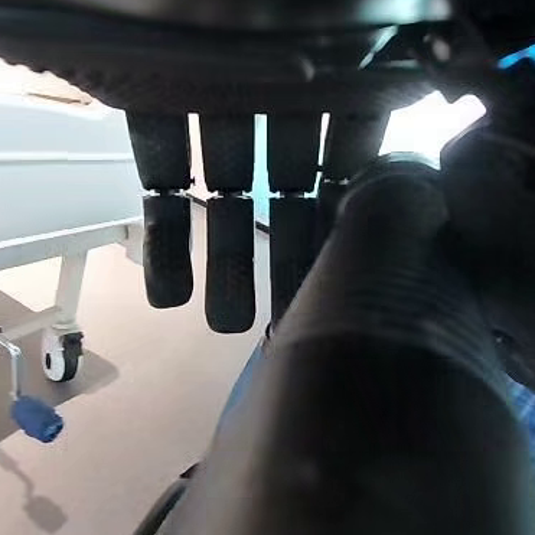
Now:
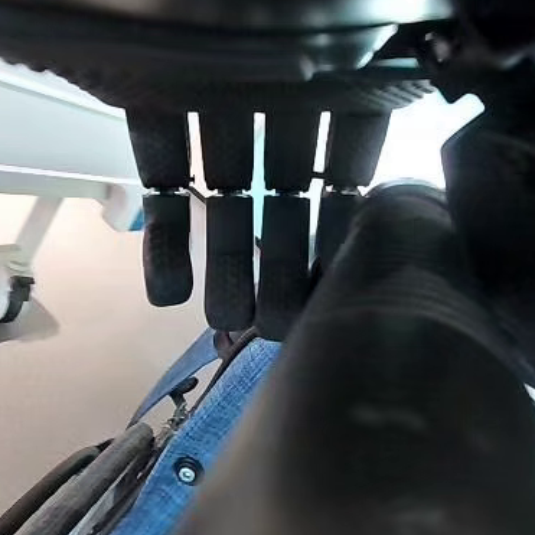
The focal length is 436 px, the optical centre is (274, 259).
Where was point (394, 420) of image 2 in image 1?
on the gripper
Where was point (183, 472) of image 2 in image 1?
hidden
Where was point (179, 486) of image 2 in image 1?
out of view
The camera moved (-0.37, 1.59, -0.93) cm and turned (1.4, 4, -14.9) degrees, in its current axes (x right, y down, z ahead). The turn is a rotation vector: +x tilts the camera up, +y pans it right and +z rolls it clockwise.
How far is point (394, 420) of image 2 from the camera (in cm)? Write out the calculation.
In image 1: it moves with the camera, so can't triangulate
Depth ≈ 4.7 cm
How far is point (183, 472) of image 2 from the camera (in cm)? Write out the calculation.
In image 1: hidden, so can't triangulate
Depth ≈ 20.9 cm
